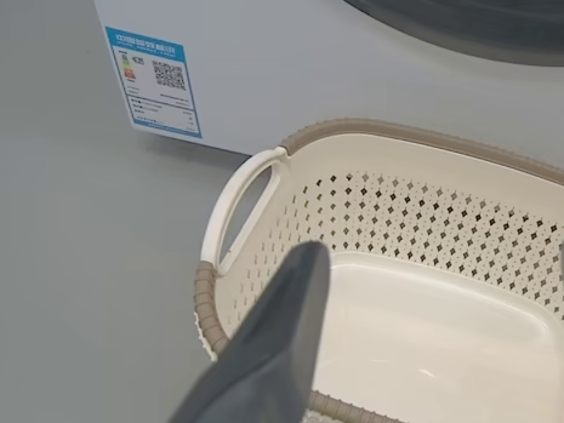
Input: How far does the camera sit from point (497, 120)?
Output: 0.415 m.
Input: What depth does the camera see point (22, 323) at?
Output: 0.479 m.
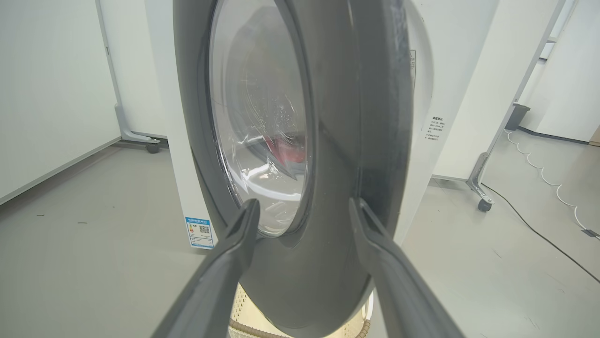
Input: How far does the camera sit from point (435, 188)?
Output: 1.093 m.
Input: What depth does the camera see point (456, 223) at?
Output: 0.872 m.
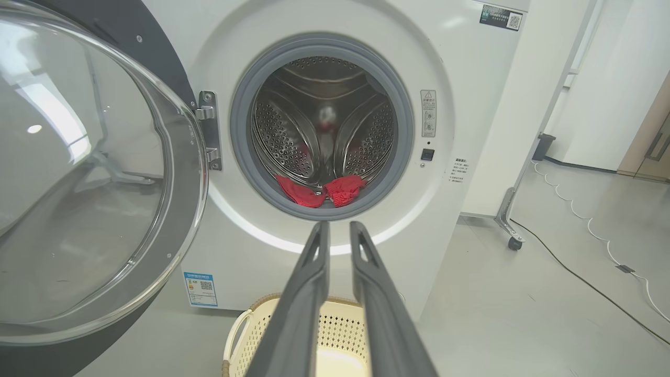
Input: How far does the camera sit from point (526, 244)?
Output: 1.058 m.
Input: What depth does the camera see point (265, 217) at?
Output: 0.497 m.
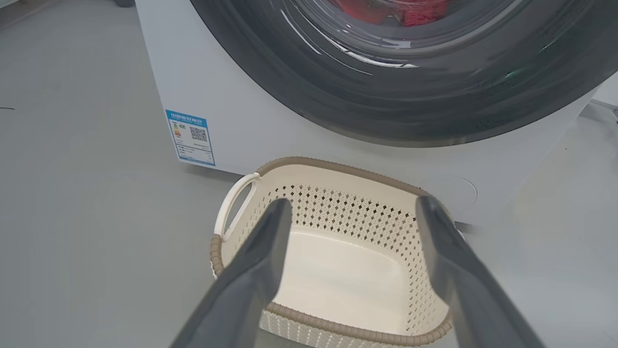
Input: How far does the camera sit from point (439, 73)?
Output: 0.321 m.
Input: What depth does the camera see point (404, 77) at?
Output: 0.332 m.
